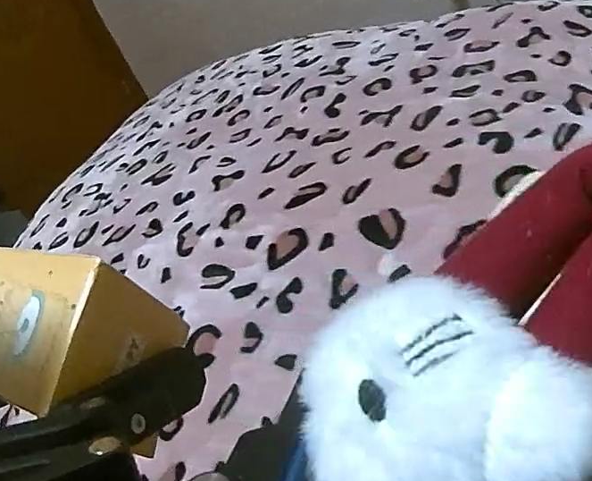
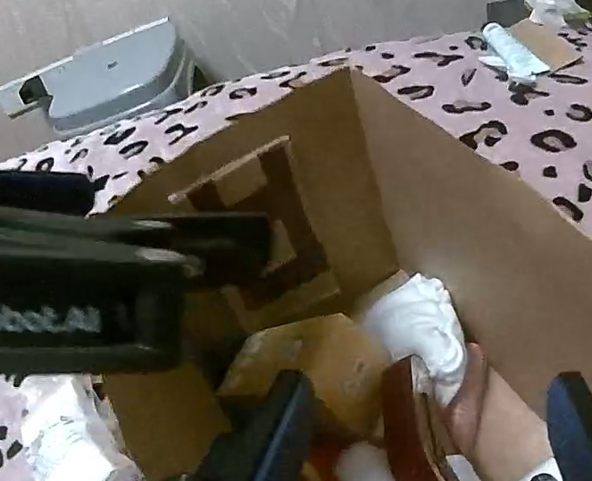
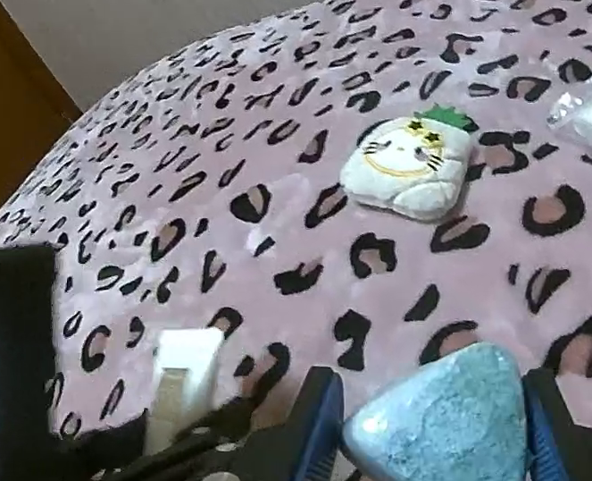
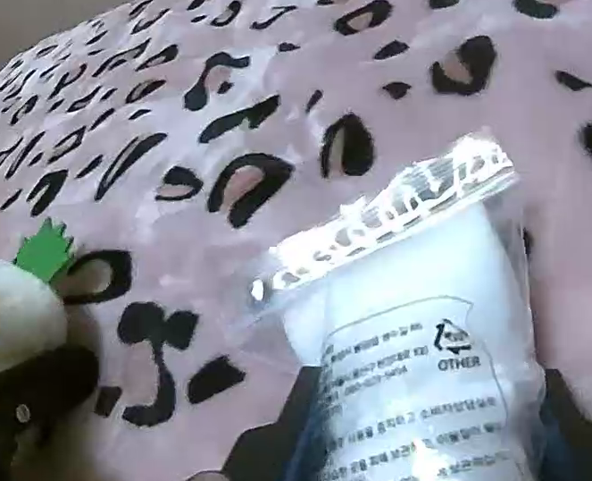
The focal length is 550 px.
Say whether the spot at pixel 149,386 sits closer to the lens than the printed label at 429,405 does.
no
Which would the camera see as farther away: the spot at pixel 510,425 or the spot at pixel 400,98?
the spot at pixel 400,98
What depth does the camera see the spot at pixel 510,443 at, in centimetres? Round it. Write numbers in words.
eight centimetres
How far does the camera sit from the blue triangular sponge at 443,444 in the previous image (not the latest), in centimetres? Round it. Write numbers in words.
nine centimetres
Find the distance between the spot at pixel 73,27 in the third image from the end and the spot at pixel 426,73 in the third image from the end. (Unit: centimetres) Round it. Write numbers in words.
ninety-six centimetres
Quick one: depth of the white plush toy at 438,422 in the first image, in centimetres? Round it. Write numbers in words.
eight centimetres
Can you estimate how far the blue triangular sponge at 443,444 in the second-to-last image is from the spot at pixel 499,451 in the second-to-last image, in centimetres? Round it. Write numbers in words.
one centimetre
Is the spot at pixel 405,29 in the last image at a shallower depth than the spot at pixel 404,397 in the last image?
no
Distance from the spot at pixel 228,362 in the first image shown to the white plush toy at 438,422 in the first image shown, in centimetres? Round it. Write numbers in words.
thirty-three centimetres
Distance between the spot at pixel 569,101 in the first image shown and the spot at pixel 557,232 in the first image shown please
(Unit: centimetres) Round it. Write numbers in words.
forty-two centimetres
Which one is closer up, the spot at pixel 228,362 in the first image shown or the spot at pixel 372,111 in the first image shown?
the spot at pixel 228,362 in the first image shown
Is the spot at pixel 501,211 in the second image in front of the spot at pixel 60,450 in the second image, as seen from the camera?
yes
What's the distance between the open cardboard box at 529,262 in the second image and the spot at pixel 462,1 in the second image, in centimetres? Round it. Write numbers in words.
one hundred sixteen centimetres
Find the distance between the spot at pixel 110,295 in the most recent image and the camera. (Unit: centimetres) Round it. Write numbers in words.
nineteen centimetres
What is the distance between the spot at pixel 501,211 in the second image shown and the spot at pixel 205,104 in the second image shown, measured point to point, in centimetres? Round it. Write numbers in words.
forty-seven centimetres
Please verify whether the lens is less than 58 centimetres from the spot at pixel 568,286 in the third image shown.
yes
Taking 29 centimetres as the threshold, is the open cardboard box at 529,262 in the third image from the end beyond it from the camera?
no
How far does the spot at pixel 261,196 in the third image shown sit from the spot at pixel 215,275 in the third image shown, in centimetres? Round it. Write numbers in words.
seven centimetres
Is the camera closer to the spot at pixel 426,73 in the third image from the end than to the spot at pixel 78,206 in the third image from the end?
no
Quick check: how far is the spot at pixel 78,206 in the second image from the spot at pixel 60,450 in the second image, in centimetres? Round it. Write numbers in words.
eighteen centimetres
